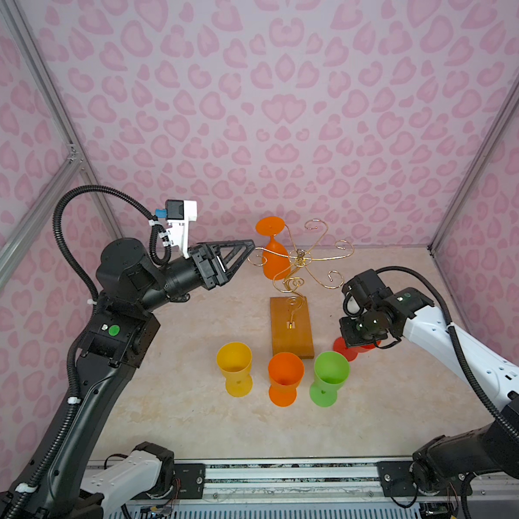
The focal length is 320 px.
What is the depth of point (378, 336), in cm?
68.3
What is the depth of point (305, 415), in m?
0.845
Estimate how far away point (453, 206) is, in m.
1.107
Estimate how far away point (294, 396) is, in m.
0.875
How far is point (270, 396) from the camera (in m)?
0.875
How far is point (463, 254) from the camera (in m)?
1.105
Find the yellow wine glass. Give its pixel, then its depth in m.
(235, 360), 0.836 m
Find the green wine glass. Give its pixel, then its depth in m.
(332, 370), 0.818 m
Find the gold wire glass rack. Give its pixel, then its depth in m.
(289, 283), 0.843 m
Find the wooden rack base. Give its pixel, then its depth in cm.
(291, 333), 99.0 cm
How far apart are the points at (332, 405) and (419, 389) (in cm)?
25.0
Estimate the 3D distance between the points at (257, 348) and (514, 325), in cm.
72.1
